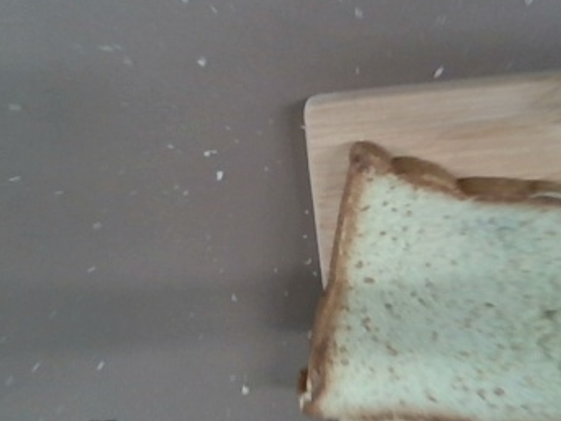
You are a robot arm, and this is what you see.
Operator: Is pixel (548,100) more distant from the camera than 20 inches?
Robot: No.
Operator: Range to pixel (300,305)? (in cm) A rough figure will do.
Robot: ~28 centimetres.
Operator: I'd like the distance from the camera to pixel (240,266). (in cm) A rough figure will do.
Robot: ~27 centimetres.
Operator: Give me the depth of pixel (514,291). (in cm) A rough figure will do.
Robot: ~24 centimetres.
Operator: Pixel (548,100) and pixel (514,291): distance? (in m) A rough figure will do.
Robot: ~0.07 metres.
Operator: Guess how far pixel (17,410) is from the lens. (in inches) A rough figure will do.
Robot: ~12 inches.
